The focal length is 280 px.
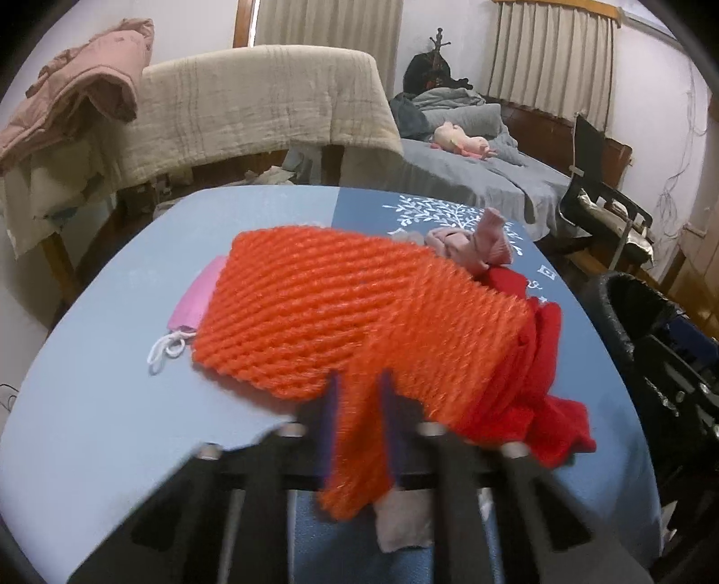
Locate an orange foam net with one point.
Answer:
(342,315)

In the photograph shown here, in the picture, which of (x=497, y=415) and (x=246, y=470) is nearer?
(x=246, y=470)

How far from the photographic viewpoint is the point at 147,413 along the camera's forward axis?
124 mm

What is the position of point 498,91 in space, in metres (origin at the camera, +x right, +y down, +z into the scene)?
(1.496, -2.322, 2.018)

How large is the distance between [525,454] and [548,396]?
0.348 ft

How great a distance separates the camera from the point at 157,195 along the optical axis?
5.231ft

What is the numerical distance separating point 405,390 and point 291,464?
6.3 cm

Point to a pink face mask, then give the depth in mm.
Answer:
(198, 297), 180 mm

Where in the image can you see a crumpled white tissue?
(405,517)

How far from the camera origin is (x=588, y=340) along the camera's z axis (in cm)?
20.8

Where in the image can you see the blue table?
[113,404]

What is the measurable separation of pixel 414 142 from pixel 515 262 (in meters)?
1.24

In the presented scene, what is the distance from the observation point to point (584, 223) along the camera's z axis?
96.0cm

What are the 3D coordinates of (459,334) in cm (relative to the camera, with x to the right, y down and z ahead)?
(4.7, 1.3, 12.3)

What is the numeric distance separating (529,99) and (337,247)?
10.225 feet

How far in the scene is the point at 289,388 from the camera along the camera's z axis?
12.4cm

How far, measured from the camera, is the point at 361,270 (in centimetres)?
14.2

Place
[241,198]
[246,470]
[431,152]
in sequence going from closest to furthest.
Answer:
[246,470]
[241,198]
[431,152]

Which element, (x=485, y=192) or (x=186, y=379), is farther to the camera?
(x=485, y=192)

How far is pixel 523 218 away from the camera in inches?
38.39

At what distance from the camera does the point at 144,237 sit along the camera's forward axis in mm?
277
